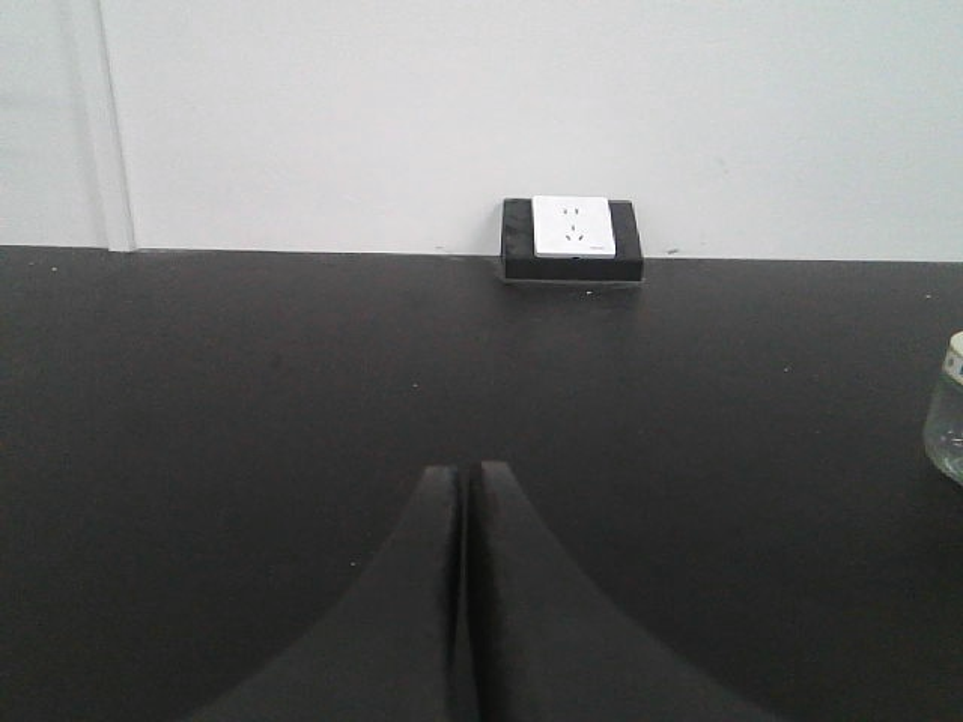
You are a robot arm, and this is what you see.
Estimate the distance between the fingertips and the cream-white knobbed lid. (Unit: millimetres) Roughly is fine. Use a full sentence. Measured from the fingertips, the cream-white knobbed lid is 417 millimeters away.
